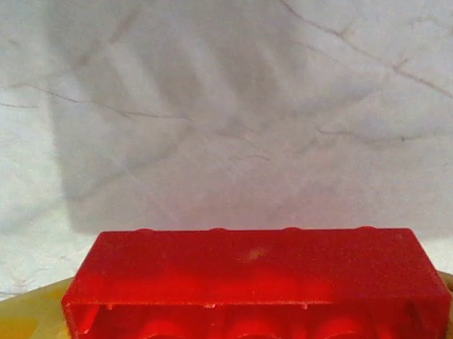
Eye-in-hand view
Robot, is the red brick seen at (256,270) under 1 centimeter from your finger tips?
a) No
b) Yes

a

